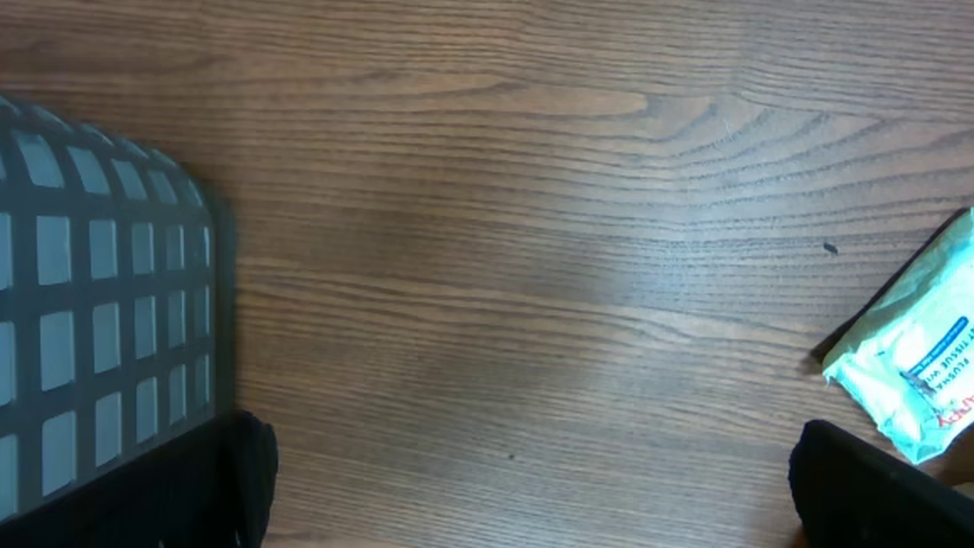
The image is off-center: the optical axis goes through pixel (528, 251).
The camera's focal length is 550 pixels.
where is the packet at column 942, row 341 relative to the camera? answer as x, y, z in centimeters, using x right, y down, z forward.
(21.4, 4.7, 27.8)

